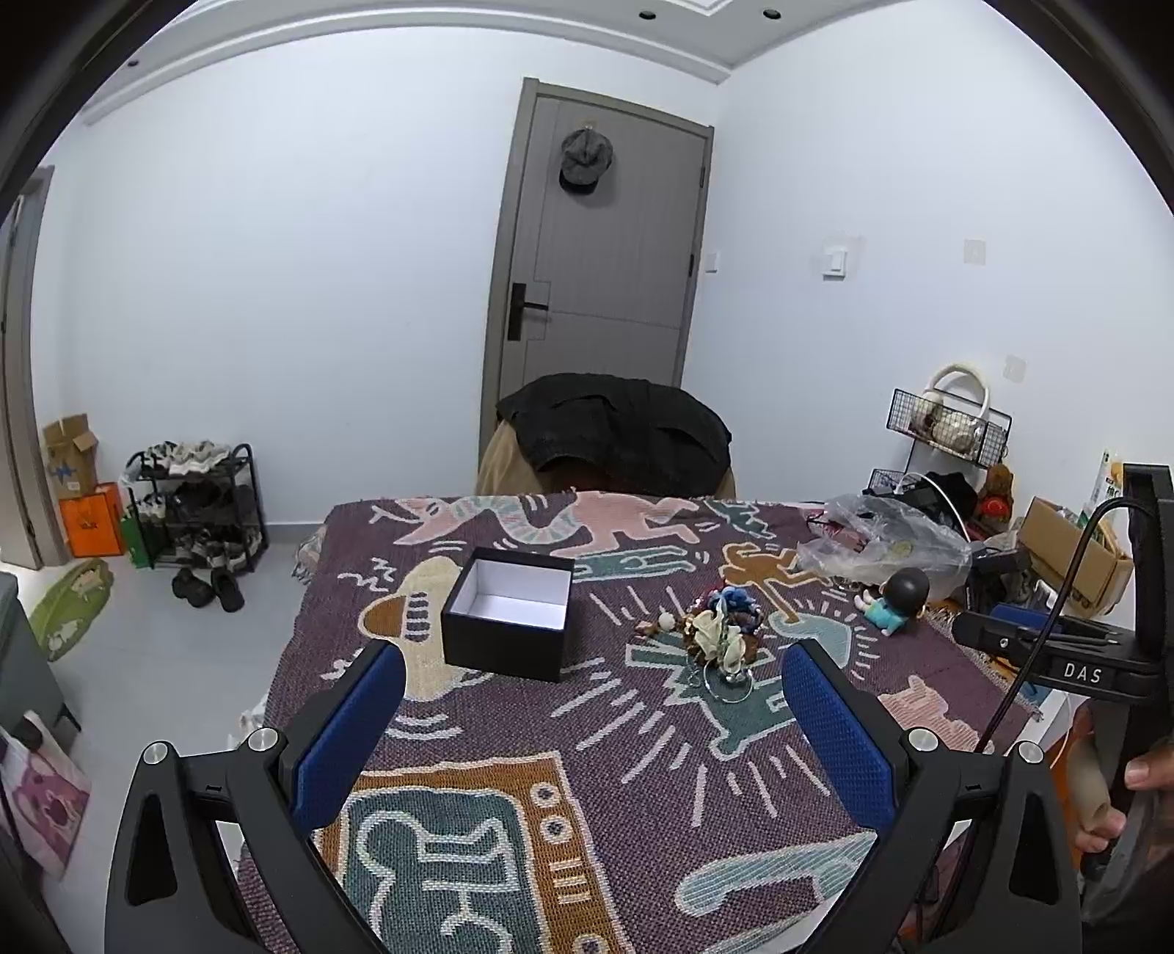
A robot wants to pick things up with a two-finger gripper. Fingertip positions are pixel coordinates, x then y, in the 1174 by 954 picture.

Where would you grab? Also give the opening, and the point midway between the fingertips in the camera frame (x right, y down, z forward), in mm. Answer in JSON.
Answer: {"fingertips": [[436, 605], [487, 602]], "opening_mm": 50, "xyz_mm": [-124, 90, 416]}

